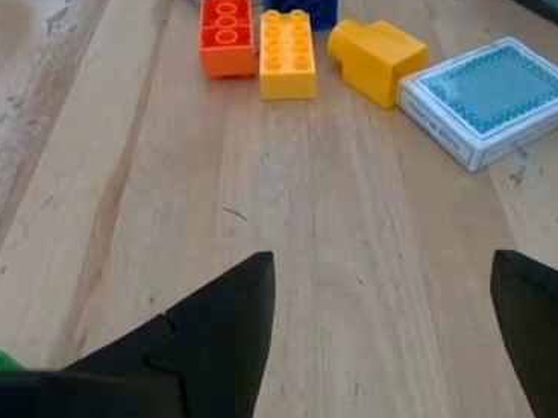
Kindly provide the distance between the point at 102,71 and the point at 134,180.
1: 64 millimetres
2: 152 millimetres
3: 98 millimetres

3

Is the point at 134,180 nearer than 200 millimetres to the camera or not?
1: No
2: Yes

1

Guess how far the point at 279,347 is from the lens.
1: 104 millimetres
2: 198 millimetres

2

